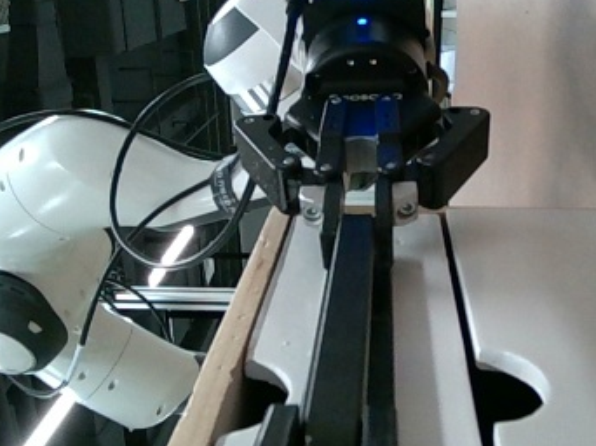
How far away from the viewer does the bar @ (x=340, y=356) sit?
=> 17.5cm.
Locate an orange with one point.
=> Orange not found.
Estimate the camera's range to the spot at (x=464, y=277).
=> 27.9cm.
